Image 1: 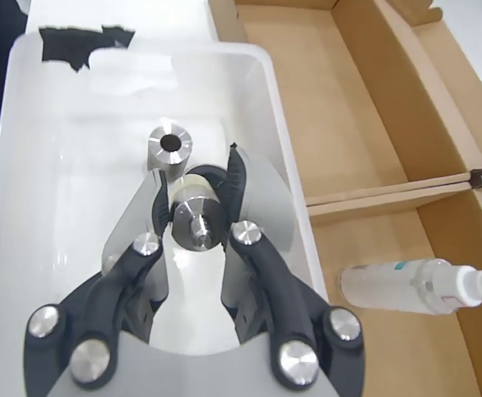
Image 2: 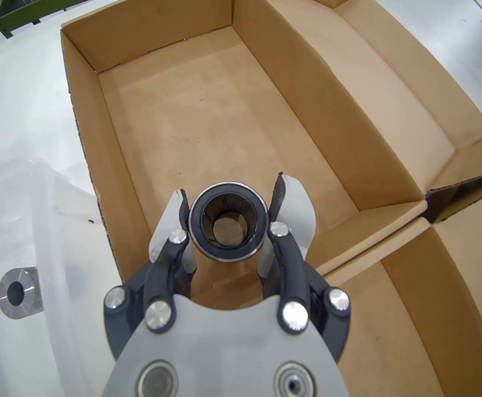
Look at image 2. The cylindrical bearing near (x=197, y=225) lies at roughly 0.107 m from the camera.
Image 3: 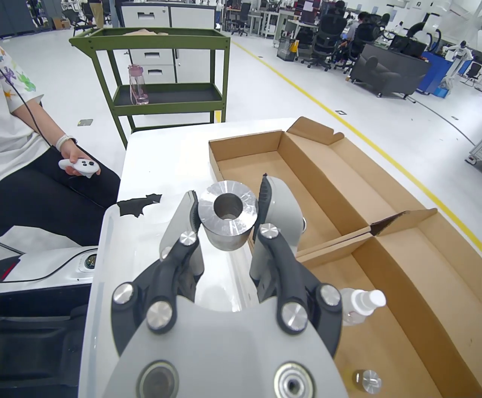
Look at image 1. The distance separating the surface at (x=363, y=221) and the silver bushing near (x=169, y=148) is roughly 0.230 m.
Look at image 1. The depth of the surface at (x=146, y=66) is 0.215 m.
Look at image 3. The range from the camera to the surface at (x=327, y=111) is 2.160 m.
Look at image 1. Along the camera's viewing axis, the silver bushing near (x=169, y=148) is 0.228 m out.
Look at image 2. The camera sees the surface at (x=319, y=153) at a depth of 0.199 m.
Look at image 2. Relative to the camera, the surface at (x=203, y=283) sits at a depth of 0.163 m.
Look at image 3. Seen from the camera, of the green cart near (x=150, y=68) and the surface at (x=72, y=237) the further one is the green cart near (x=150, y=68).
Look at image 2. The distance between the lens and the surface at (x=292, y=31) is 0.166 m.
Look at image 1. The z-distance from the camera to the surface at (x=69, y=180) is 0.239 m.
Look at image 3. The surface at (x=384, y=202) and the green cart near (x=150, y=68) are 1.929 m apart.
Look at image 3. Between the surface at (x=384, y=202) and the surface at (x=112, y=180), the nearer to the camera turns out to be the surface at (x=384, y=202).
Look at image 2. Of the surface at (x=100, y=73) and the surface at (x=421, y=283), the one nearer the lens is the surface at (x=421, y=283).
